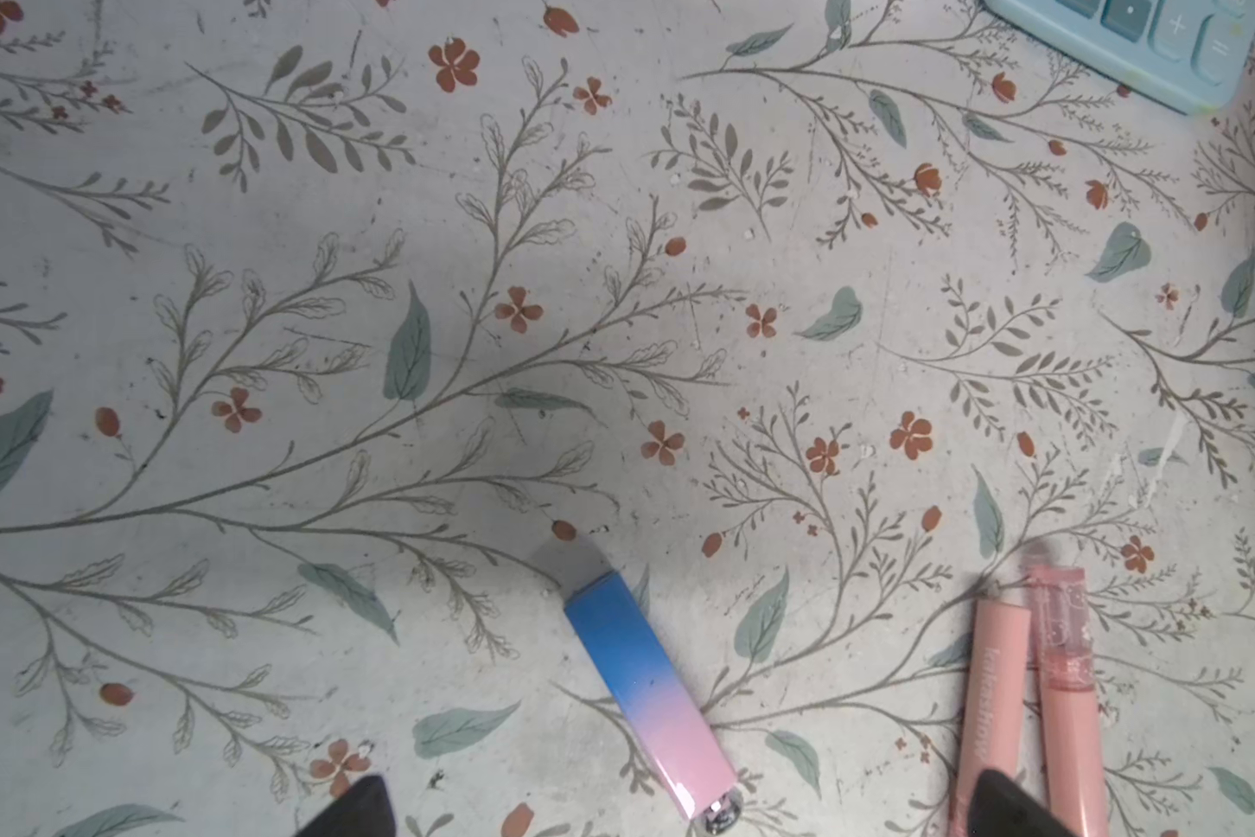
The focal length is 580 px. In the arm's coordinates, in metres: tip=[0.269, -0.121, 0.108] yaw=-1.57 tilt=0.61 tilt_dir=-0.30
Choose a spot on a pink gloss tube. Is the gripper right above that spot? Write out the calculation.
Pink gloss tube: at (1001, 622)
Where the gripper would land: (622, 691)
Error right in the image ≈ 0.129 m
Error up in the image ≈ 0.014 m
Image right, in the arm's axes = (cos(yaw), sin(yaw)) = (cos(-1.57), sin(-1.57)) = (0.001, -1.000)
Image up, in the arm's axes = (-sin(yaw), cos(yaw)) = (1.000, 0.001)
Move = error right × image right + error up × image up = 0.129 × (0.001, -1.000) + 0.014 × (1.000, 0.001) = (0.014, -0.129) m
New position = tip + move = (0.269, -0.121) + (0.014, -0.129) = (0.283, -0.250) m
Length of the move = √(0.014² + (-0.129)²) = 0.130 m
Lined up (within 0.02 m)? 0.130 ≥ 0.02, so no
